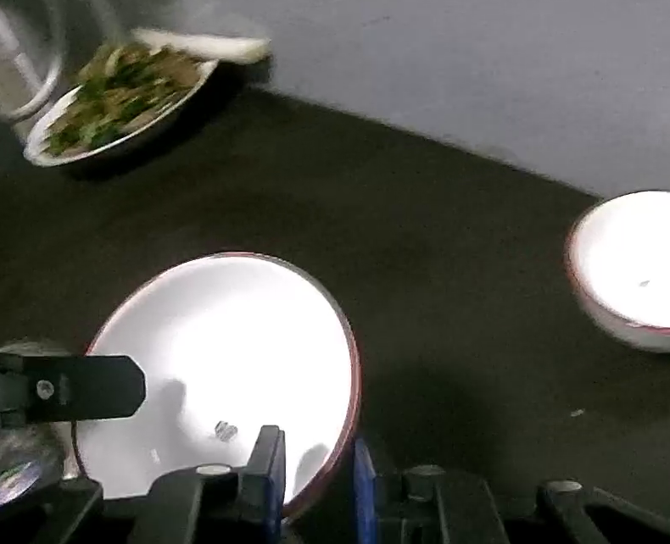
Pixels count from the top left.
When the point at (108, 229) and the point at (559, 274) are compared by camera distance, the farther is the point at (108, 229).
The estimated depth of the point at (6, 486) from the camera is 30 cm.
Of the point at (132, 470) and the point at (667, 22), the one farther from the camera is the point at (667, 22).
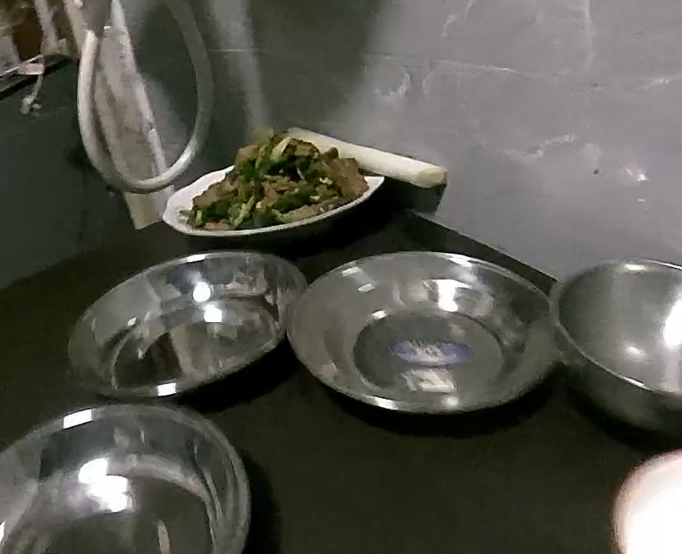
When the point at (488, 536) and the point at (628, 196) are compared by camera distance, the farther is the point at (628, 196).
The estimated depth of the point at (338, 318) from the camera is 39 cm.
